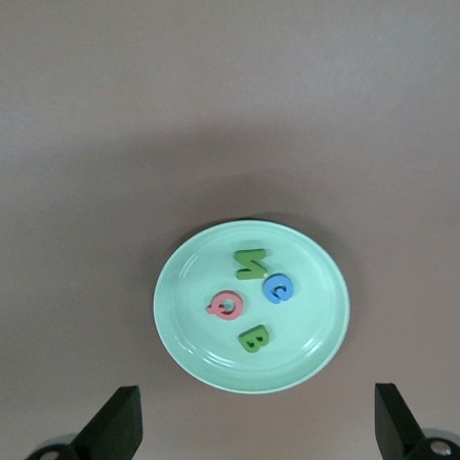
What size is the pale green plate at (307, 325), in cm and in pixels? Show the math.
Physical size ≈ 19.7 cm
Opposite edges: (154, 306), (348, 306)
Apparent size = 348 - 154 = 194 px
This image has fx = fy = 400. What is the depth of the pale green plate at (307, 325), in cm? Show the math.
Depth = focal length · physical size / apparent size = 400 · 19.7 / 194 = 40.6 cm
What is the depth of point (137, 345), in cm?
44.3
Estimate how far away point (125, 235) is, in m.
0.400
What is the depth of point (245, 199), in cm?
38.9
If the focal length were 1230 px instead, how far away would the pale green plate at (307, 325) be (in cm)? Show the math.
Depth = focal length · physical size / apparent size = 1230 · 19.7 / 194 = 124.9 cm
